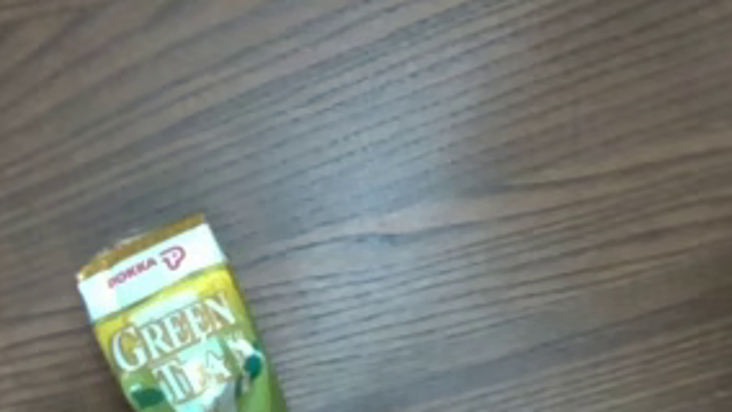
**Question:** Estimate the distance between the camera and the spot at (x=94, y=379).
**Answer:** 33.8 cm

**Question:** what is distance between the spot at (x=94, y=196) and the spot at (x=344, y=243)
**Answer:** 10.6 cm

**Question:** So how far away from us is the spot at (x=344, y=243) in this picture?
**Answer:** 35.9 cm

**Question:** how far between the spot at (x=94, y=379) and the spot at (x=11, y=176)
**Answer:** 9.1 cm

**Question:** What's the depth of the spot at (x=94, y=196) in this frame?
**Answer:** 34.9 cm

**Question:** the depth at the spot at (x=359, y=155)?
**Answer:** 36.6 cm

